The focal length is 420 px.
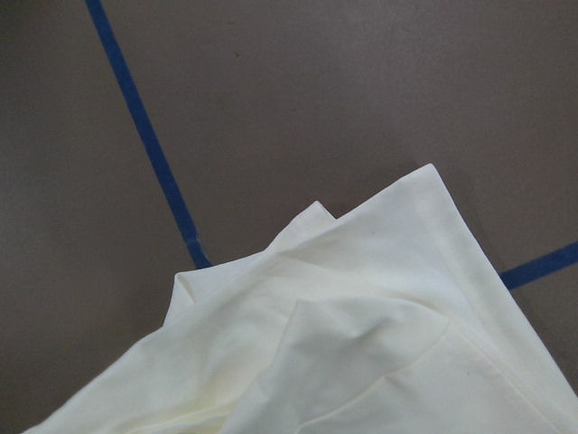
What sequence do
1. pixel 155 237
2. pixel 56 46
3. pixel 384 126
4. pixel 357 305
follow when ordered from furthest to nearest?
pixel 56 46, pixel 155 237, pixel 384 126, pixel 357 305

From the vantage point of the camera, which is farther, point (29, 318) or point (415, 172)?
point (29, 318)

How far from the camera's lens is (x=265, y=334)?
0.758 feet

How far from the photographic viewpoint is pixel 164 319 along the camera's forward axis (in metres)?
0.244

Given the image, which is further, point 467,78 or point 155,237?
point 155,237

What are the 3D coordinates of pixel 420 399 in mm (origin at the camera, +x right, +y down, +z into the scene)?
(67, 95, 215)

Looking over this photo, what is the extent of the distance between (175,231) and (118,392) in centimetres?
9.7

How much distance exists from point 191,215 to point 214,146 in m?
0.045

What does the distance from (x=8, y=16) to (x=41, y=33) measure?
0.033m

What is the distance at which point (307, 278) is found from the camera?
233 millimetres

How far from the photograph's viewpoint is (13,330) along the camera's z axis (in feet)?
0.912

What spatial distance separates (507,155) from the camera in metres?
0.227

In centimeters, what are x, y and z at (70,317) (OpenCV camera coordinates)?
(-14.2, 6.6, 27.1)

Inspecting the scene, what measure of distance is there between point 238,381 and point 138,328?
7.6cm

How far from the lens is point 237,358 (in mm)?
231

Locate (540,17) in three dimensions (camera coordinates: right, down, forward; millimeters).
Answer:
(137, -108, 228)

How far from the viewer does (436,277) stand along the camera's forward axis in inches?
8.82

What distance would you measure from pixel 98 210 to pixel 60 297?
0.204 feet

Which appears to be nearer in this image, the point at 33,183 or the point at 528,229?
the point at 528,229

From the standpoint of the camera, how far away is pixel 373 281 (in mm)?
227

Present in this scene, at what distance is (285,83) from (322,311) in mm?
136

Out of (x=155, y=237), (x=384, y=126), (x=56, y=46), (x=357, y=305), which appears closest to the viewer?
(x=357, y=305)

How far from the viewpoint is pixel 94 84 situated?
0.912 ft
